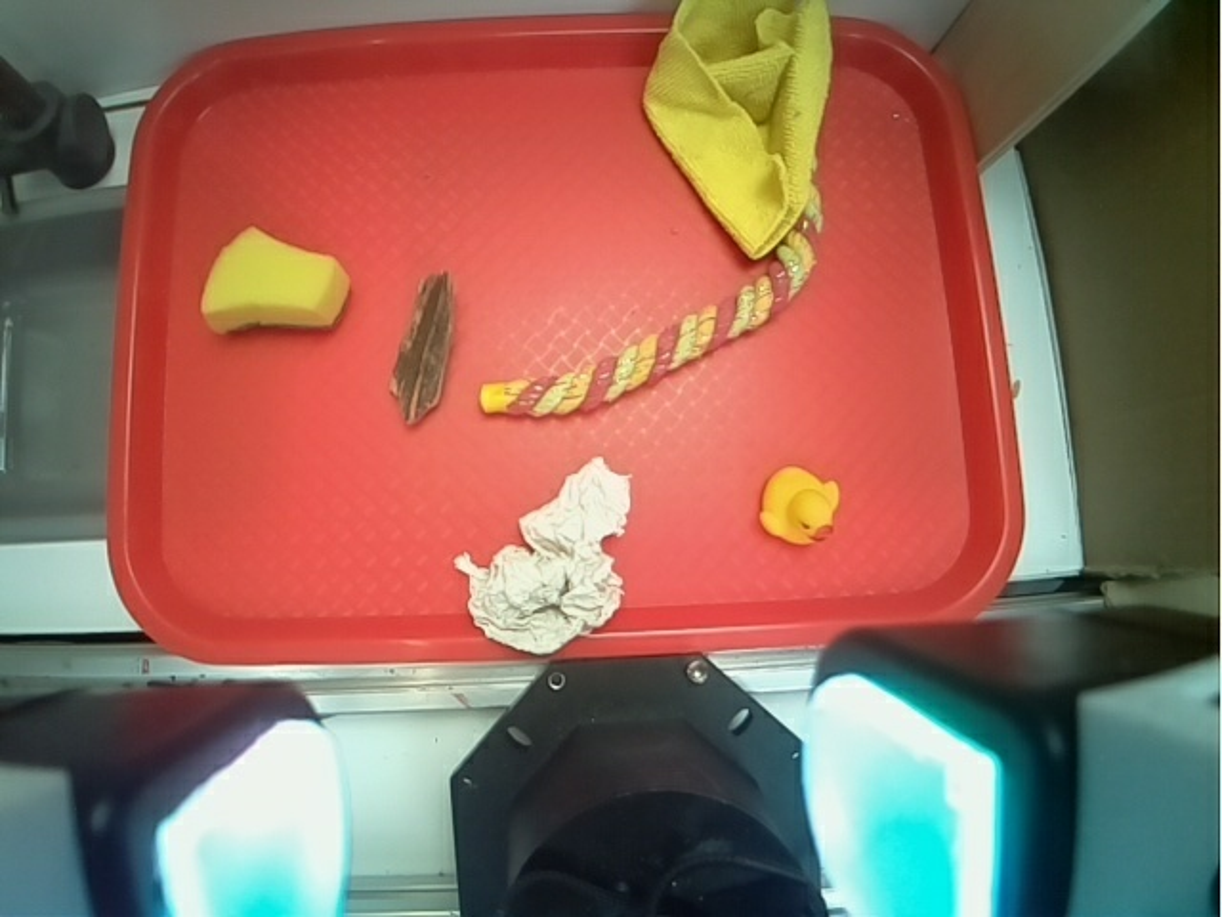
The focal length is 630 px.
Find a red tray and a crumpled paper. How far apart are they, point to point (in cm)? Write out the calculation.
Red tray: pixel (346, 574), depth ≈ 29.0 cm
Crumpled paper: pixel (548, 566), depth ≈ 26.8 cm
Gap in the image plane ≈ 9.5 cm
Depth gap = 29.0 - 26.8 = 2.2 cm
Distance = sqrt(gap in the image plane^2 + depth gap^2) = sqrt(9.5^2 + 2.2^2) = 9.8 cm
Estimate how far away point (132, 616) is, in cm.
27.6
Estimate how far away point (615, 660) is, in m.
0.275
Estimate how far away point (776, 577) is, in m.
0.293
